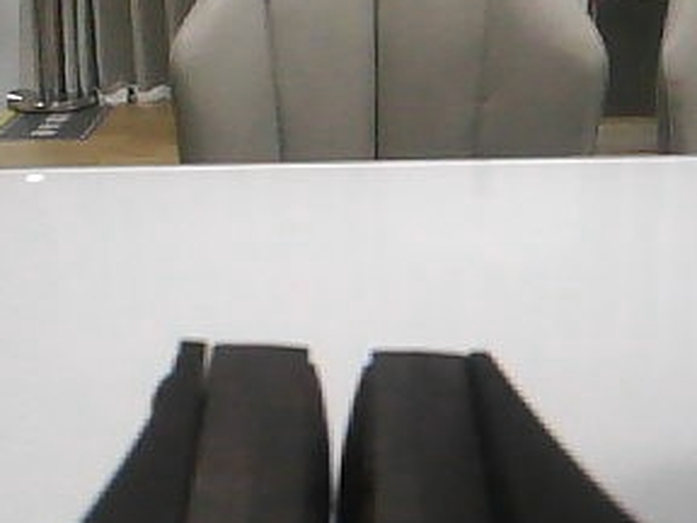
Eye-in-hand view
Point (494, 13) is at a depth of 1.221m.
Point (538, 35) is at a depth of 1.193m.
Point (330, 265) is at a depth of 0.740m.
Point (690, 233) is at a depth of 0.780m.
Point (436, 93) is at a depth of 1.251m.
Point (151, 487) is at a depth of 0.095m.
